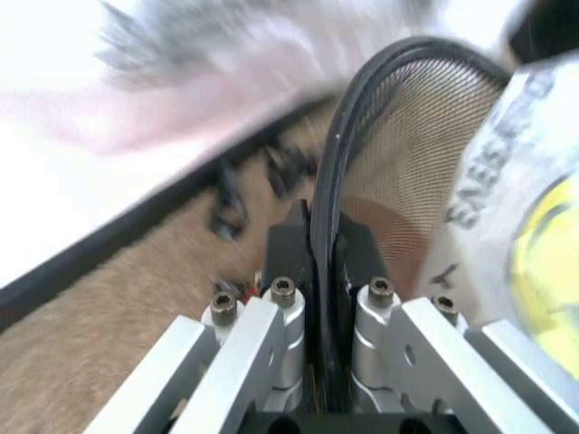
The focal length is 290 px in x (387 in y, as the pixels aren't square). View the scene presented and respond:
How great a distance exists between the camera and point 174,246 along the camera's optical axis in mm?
363

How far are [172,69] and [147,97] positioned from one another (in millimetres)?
16

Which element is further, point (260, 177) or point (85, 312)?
point (260, 177)

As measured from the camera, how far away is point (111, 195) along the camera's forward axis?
280 millimetres

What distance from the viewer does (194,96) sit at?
15.5cm

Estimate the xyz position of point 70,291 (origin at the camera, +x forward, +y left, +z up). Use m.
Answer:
(0.322, 0.242, -0.062)

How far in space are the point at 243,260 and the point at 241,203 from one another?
0.198 feet

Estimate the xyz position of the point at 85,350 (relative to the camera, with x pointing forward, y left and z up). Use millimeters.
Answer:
(310, 217, -107)

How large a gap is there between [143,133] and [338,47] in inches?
4.97

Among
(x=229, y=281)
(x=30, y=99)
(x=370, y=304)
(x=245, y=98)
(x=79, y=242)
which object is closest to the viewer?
(x=370, y=304)

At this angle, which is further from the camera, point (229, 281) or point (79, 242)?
point (229, 281)

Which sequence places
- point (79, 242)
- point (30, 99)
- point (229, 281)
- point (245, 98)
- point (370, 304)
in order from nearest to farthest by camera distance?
point (370, 304) < point (30, 99) < point (245, 98) < point (79, 242) < point (229, 281)

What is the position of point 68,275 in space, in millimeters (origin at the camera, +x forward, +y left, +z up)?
(310, 235, -47)

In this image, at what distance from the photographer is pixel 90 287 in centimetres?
32.8

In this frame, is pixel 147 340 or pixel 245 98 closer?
pixel 245 98

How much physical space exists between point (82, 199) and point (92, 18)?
0.19 m

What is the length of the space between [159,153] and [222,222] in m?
0.12

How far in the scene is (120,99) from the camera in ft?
0.43

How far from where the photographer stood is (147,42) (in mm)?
126

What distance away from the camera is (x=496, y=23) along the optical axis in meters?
0.22

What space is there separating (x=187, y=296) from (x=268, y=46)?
0.26 m

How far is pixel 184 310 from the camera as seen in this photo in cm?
34.4

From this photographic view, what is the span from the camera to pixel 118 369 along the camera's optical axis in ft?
1.02
